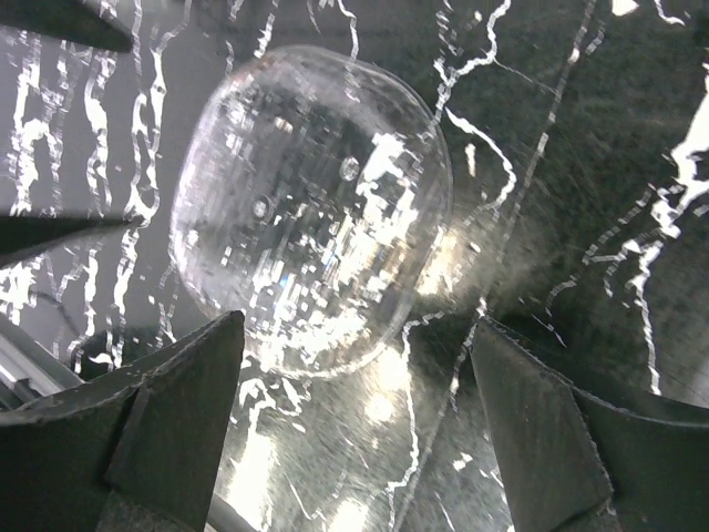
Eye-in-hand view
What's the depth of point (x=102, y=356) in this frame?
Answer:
Approximately 28.2cm
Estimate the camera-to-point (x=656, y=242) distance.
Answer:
Approximately 13.4cm
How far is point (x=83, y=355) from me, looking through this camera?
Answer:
Approximately 29.3cm
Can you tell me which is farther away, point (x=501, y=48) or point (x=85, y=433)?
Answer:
Point (x=501, y=48)
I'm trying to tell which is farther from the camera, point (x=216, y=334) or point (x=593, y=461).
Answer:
Point (x=216, y=334)
